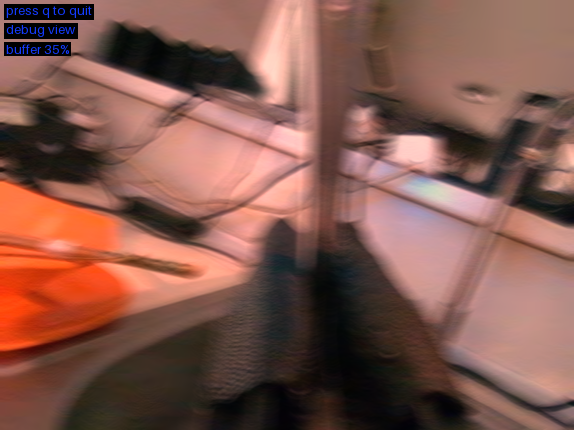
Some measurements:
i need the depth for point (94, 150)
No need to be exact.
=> Approx. 27 inches
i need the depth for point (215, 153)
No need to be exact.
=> Approx. 26 inches
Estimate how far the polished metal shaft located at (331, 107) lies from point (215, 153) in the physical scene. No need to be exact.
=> Approx. 24 inches
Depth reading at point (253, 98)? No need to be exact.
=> Approx. 22 inches
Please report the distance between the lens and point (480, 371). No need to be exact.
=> Approx. 19 inches
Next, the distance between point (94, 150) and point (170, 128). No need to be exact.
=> Approx. 6 inches
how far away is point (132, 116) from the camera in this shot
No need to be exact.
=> Approx. 29 inches
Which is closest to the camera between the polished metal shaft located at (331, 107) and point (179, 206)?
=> The polished metal shaft located at (331, 107)
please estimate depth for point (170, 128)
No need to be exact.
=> Approx. 27 inches
